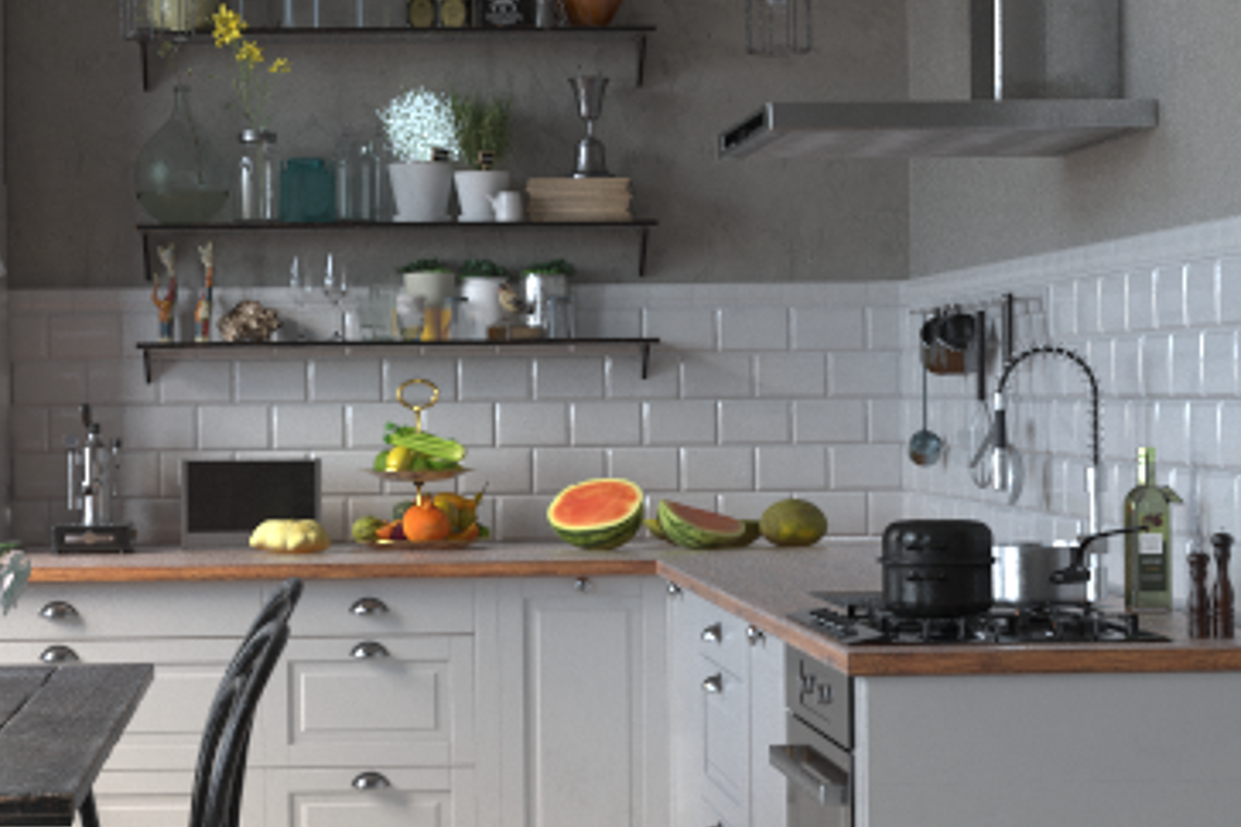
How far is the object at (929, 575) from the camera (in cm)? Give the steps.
Opposite edges: (881, 568), (992, 568)
Real size ≈ 17.2 cm
Size in pixels = 992 - 881 = 111 px
Focal length ≈ 3030 px
Depth = focal length × real size / size in pixels = 3030 × 17.2 / 111 = 469.5 cm
